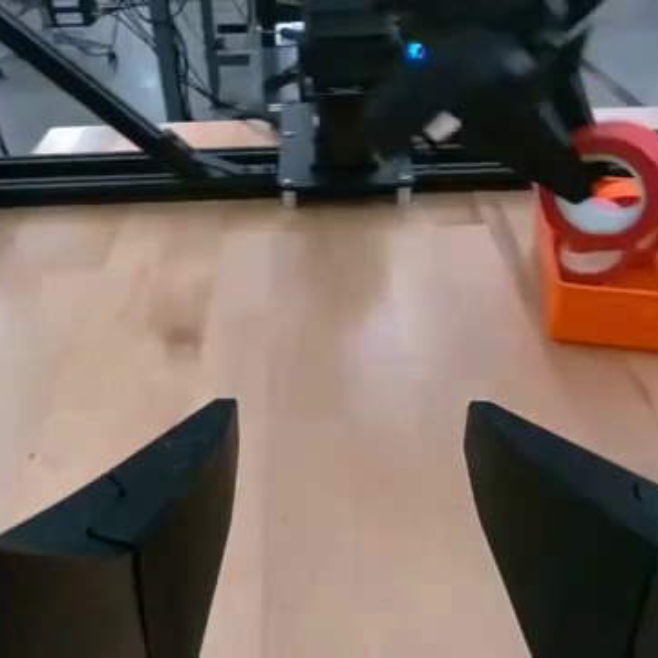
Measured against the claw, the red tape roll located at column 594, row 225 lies right.
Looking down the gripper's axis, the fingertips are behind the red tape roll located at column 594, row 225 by 29.9 cm.
